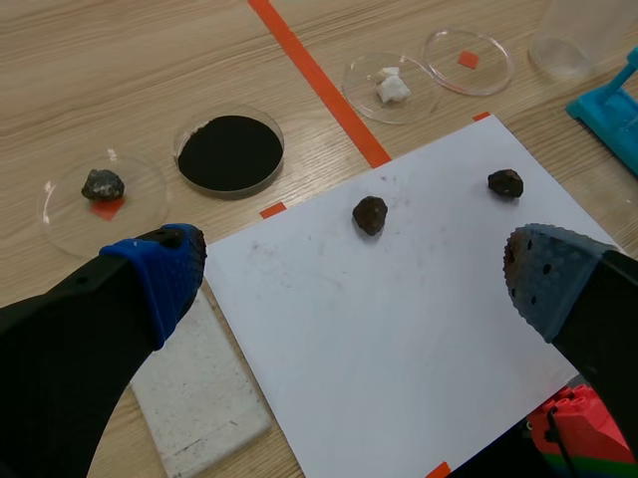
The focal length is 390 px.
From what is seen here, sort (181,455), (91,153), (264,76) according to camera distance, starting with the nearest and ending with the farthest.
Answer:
(181,455) → (91,153) → (264,76)

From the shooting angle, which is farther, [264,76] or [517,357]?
[264,76]

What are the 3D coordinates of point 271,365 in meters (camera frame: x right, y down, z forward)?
(-0.033, 0.078, 0.255)

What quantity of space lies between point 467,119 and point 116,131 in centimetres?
31.1

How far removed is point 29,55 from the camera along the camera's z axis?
1.170ft

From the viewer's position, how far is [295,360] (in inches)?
10.16

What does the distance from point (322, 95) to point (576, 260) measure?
0.318 m

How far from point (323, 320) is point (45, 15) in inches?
15.86

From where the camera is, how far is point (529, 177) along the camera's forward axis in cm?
34.0

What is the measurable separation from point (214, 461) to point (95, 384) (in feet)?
0.571

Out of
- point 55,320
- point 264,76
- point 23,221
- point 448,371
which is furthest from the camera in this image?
point 264,76

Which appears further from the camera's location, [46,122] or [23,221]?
[46,122]

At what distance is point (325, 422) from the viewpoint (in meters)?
0.243

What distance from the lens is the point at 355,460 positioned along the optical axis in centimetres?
23.5

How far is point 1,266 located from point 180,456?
0.609 ft

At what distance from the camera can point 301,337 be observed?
265 mm

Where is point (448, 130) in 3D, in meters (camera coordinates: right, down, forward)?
(0.114, -0.105, 0.355)

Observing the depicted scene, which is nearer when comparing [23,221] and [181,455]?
[181,455]

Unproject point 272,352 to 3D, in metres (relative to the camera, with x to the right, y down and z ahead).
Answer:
(-0.033, 0.070, 0.259)

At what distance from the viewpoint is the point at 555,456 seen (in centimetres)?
24.2

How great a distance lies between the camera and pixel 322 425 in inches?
9.54

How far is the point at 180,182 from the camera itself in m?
0.309

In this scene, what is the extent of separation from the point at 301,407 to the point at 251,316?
0.068m
